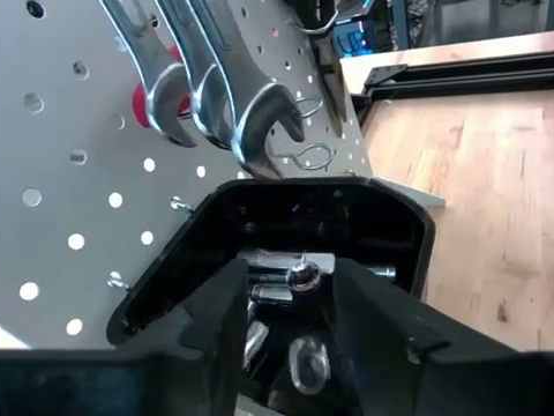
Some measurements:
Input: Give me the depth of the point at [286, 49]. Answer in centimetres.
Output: 28.1 cm.
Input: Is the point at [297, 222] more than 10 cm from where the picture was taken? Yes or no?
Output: Yes.
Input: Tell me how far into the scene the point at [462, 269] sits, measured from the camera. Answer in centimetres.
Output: 36.7 cm.
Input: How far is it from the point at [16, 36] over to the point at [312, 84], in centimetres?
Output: 22.4 cm.
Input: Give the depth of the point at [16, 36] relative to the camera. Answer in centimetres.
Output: 13.1 cm.
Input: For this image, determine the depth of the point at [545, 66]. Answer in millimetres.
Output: 540 mm.
